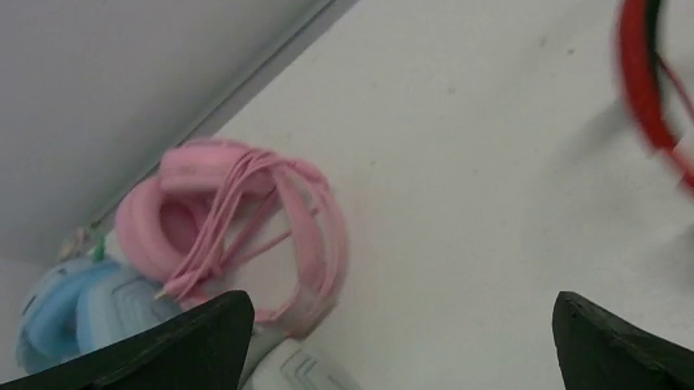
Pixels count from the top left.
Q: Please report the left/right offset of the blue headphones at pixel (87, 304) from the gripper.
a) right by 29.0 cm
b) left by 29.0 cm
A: b) left by 29.0 cm
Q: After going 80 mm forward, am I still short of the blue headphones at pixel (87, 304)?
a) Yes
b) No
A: a) Yes
